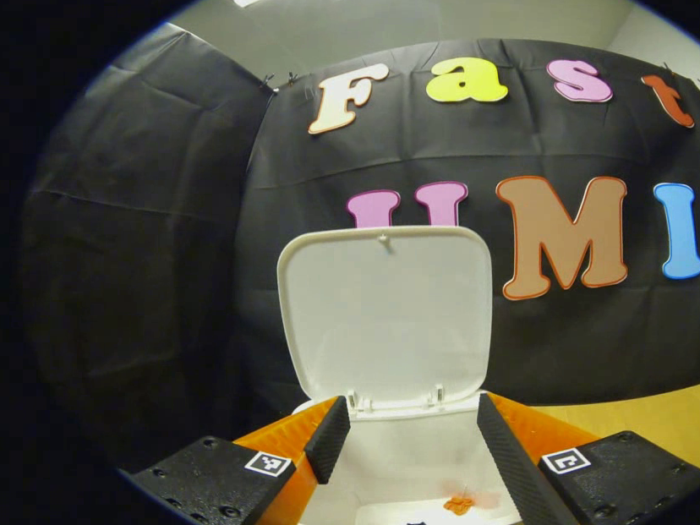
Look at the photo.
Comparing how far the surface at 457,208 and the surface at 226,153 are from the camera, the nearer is the surface at 457,208.
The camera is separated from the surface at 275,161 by eighty-two centimetres.
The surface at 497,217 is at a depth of fifty centimetres.
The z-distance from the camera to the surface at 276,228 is eighty centimetres.
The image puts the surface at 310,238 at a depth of twenty-three centimetres.
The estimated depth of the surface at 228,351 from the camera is seventy-seven centimetres.
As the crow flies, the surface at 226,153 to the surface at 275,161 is eighteen centimetres.
